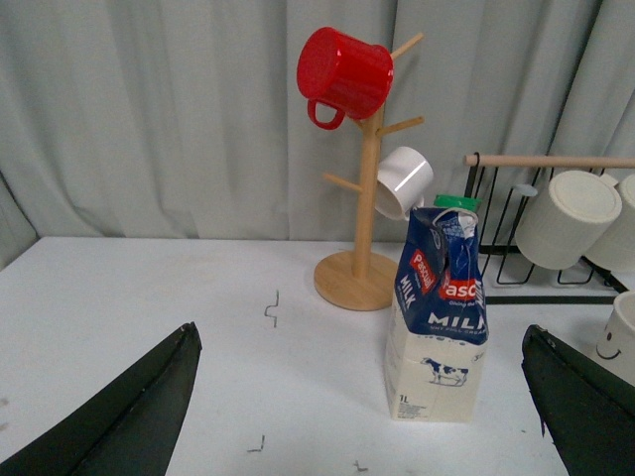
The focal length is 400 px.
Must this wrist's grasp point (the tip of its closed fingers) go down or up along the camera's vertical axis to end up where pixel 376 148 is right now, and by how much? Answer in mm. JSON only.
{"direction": "up", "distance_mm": 127}

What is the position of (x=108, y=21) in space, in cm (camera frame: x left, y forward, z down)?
(23.4, 44.0, -25.0)

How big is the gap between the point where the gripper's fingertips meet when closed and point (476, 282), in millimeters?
201

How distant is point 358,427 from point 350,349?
97 mm

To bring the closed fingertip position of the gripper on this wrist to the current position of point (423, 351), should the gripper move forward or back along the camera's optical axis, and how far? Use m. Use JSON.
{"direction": "forward", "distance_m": 0.213}

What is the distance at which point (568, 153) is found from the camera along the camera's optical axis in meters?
0.538

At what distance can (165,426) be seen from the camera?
83mm

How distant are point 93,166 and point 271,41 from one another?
0.992ft

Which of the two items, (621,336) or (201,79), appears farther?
(201,79)

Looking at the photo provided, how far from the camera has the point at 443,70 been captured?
0.466 meters

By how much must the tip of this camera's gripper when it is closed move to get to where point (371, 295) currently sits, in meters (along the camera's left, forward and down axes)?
(-0.060, 0.400, 0.043)

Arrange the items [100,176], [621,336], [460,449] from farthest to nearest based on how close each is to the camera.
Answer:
[100,176], [621,336], [460,449]

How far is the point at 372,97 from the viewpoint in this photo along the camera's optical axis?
0.378 meters

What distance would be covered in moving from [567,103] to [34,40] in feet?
2.166

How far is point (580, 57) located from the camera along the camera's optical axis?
1.609ft

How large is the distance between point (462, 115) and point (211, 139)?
325mm

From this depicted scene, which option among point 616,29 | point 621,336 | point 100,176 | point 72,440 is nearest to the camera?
point 72,440

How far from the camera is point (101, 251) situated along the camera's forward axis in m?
0.604

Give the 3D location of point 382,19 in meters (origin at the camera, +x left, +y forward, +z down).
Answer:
(-0.074, 0.446, -0.255)

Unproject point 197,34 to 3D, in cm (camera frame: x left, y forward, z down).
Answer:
(13.5, 44.5, -23.8)

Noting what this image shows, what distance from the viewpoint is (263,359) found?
16.60 inches

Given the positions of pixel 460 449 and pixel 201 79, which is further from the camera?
pixel 201 79

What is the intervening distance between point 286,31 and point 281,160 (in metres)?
0.158

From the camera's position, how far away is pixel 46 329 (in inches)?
17.93

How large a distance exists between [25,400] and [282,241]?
0.375 metres

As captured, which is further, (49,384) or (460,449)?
(49,384)

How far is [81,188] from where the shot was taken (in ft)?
1.875
